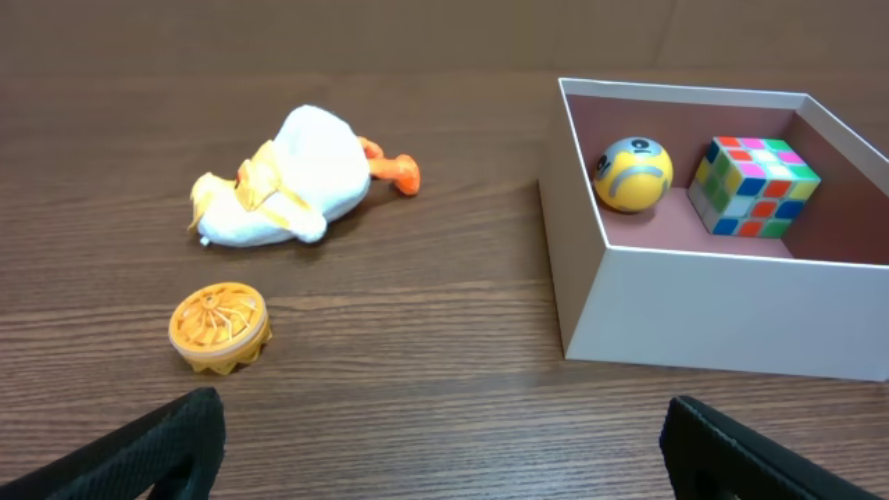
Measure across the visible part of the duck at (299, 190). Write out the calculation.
Real span ≈ 7.6 cm
Edge pixels: (274, 138), (322, 237)
Span in the image = √((322 − 274)² + (237 − 138)²) = 110 px
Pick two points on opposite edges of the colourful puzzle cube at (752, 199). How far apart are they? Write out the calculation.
Real span ≈ 7.5 cm
Edge pixels: (751, 235), (756, 139)
Span in the image = √((756 − 751)² + (235 − 139)²) = 96 px
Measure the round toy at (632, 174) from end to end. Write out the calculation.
Real span ≈ 5.6 cm
Edge pixels: (605, 202), (660, 147)
Span in the image = √((660 − 605)² + (202 − 147)²) = 78 px
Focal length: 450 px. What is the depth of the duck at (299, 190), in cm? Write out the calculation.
Distance = focal length × real span ÷ span in the image = 450 × 7.6 ÷ 110 = 31.1 cm
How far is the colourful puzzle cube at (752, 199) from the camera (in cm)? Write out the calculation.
Distance = focal length × real span ÷ span in the image = 450 × 7.5 ÷ 96 = 35.2 cm
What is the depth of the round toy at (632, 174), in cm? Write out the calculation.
Distance = focal length × real span ÷ span in the image = 450 × 5.6 ÷ 78 = 32.3 cm
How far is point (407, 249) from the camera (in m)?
0.33
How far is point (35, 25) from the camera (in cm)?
49.3
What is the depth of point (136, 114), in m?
0.47
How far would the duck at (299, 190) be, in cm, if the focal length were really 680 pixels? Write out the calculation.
Distance = focal length × real span ÷ span in the image = 680 × 7.6 ÷ 110 = 47.0 cm
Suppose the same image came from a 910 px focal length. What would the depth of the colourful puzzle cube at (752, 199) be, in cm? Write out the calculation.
Distance = focal length × real span ÷ span in the image = 910 × 7.5 ÷ 96 = 71.1 cm
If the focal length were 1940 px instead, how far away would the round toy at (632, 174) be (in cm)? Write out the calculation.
Distance = focal length × real span ÷ span in the image = 1940 × 5.6 ÷ 78 = 139.3 cm
